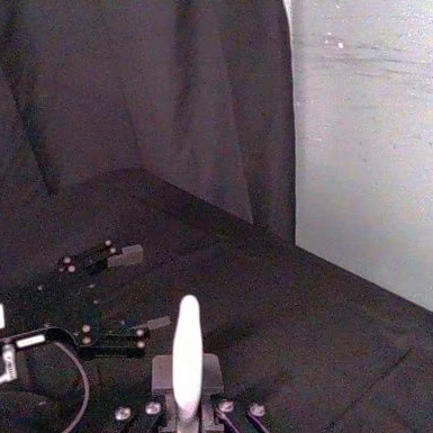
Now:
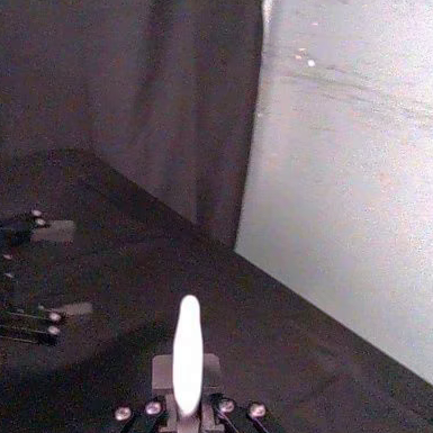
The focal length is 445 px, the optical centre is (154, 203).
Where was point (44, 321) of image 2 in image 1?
[131, 337]
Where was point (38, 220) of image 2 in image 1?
[111, 249]
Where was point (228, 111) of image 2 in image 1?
[266, 106]
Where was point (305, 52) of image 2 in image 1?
[332, 35]
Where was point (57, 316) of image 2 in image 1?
[142, 331]
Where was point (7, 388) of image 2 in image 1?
[107, 397]
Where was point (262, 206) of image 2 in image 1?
[314, 190]
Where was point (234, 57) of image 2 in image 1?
[263, 53]
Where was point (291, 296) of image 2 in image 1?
[354, 280]
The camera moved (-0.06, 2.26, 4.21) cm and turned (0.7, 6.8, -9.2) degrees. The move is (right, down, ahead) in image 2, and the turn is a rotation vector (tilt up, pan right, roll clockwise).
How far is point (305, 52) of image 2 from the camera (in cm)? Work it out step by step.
Match in image 1: (332, 35)
Lens distortion: small
Without the rotation = (332, 35) rotated by (-0.7, -6.8, 9.2) degrees = (295, 73)
Disparity in y = 73 - 52 = 21 px
Pixels from centre = 73 - 203 = -130 px
Depth = (focal length * move down - pixels from centre * move ahead) / disparity = (445 * 2.26 - (-130) * 4.21) / 21 = (1005.7 - (-547.3)) / 21 = 1553 / 21 = 74.0 cm
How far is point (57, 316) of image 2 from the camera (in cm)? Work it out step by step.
Match in image 1: (142, 331)
Lens distortion: small
Without the rotation = (142, 331) rotated by (-0.7, -6.8, 9.2) degrees = (68, 331)
Disparity in y = 331 - 316 = 15 px
Pixels from centre = 331 - 203 = 128 px
Depth = (focal length * move down - pixels from centre * move ahead) / disparity = (445 * 2.26 - 128 * 4.21) / 15 = (1005.7 - 538.88) / 15 = 466.82 / 15 = 31.1 cm
